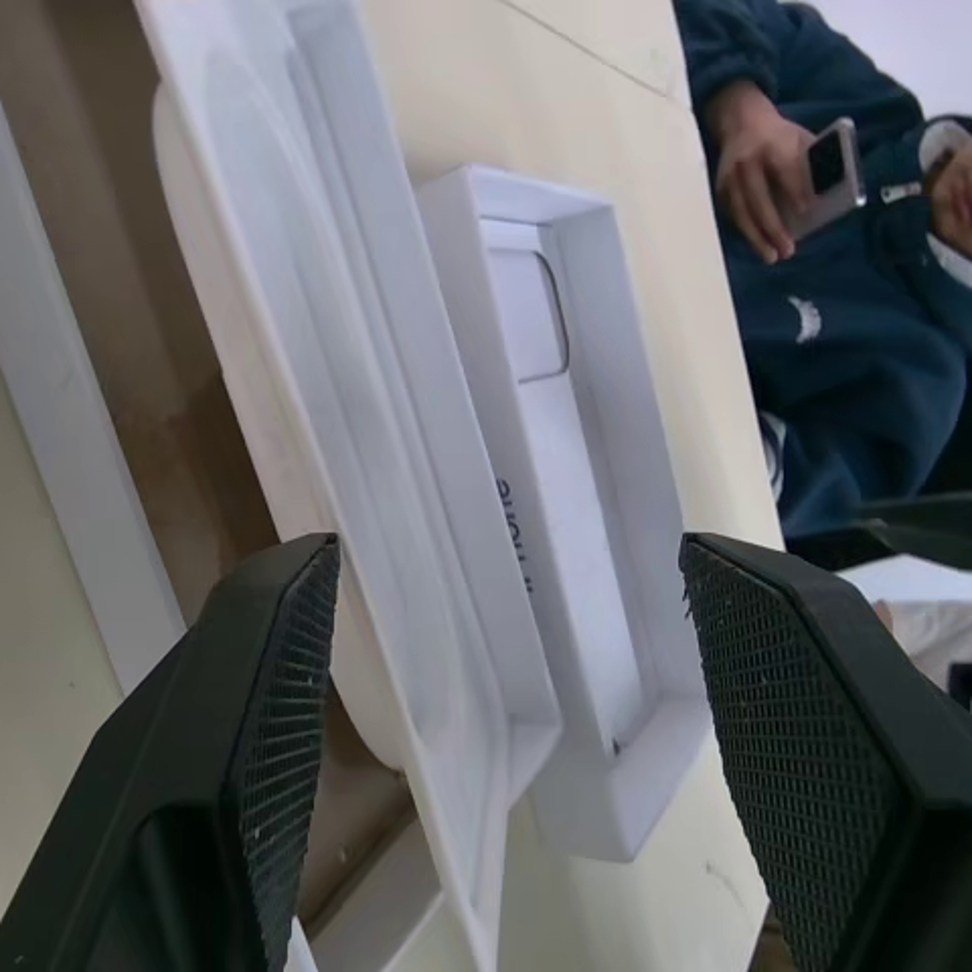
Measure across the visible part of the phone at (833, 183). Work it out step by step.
Physical size ≈ 4.9 cm
Edges: (812, 175), (865, 195)
Apparent size = √((865 - 812)² + (195 - 175)²) = 57 px
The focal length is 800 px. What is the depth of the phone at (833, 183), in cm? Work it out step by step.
Distance from the camera = focal length · physical size / apparent size = 800 · 4.9 / 57 = 68.8 cm
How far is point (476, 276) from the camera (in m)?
0.197
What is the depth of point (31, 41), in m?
0.127
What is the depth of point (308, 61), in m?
0.166
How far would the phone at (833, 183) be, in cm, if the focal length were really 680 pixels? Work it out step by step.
Distance from the camera = focal length · physical size / apparent size = 680 · 4.9 / 57 = 58.5 cm
